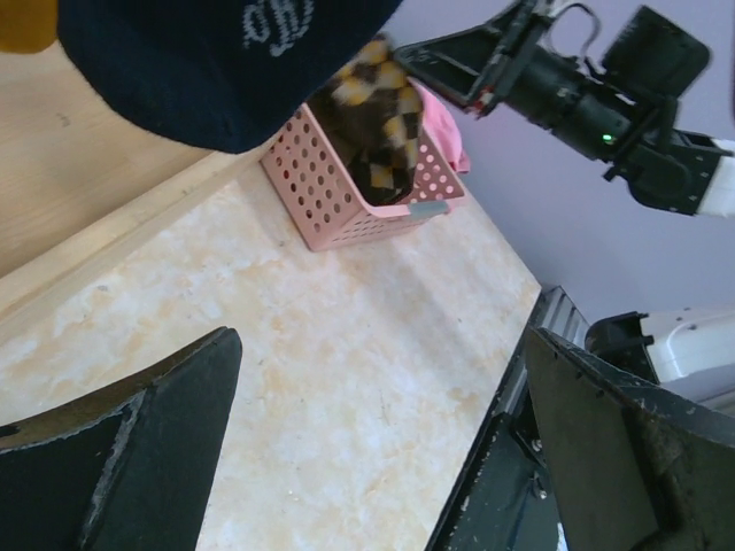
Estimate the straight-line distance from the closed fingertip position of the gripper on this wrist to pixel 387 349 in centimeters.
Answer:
32.8

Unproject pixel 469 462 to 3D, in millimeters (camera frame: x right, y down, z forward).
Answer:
(98, 179, 471)

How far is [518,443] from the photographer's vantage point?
1.747 feet

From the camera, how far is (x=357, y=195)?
417 mm

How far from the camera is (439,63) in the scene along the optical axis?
43.2 centimetres

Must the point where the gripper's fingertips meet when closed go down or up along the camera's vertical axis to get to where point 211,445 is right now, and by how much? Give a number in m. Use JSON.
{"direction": "down", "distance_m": 0.024}

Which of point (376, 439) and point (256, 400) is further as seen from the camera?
point (376, 439)

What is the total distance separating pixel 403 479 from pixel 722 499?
1.210ft

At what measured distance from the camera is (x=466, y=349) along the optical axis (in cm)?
56.7

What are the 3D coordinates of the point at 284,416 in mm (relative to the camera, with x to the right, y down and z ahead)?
(-60, 101, 358)

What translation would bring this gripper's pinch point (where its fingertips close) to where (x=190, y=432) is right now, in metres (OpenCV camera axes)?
(-0.044, 0.016, -0.037)

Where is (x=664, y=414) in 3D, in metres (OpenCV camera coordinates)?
(0.050, 0.023, 0.081)

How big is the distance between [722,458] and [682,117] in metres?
0.797

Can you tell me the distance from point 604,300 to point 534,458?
416 millimetres

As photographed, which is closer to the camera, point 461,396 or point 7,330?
point 7,330

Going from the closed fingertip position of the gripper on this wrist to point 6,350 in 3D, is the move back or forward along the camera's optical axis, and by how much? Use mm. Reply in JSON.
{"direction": "forward", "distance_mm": 115}

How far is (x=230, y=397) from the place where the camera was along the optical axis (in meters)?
0.142

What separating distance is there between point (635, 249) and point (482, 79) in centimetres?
52.2

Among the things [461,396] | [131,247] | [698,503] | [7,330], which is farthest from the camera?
[461,396]

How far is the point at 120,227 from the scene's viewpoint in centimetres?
28.5

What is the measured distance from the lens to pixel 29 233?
296mm

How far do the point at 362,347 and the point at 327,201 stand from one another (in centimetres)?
13.5

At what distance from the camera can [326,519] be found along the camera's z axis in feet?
1.108

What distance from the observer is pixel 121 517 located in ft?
0.272

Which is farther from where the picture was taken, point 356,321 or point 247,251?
point 356,321

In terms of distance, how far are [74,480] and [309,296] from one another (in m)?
0.368

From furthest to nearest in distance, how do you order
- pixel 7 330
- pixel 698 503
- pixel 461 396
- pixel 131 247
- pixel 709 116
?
pixel 709 116
pixel 461 396
pixel 131 247
pixel 7 330
pixel 698 503
